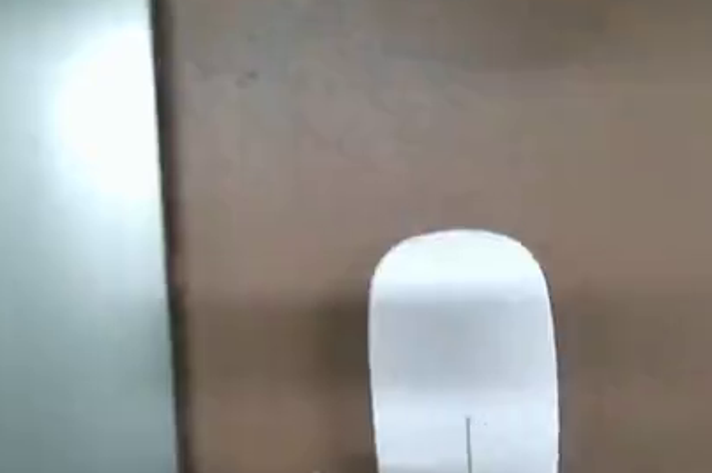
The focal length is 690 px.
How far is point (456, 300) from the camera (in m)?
0.213
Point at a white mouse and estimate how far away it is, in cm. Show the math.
Pixel: (463, 397)
Edge pixels: (372, 402), (557, 393)
Apparent size = sqrt((557 - 372)**2 + (402 - 393)**2) = 185 px
Physical size ~ 5.9 cm
Distance from the camera = focal length * physical size / apparent size = 690 * 5.9 / 185 = 22.0 cm
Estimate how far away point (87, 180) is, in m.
0.211
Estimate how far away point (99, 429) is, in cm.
22.2
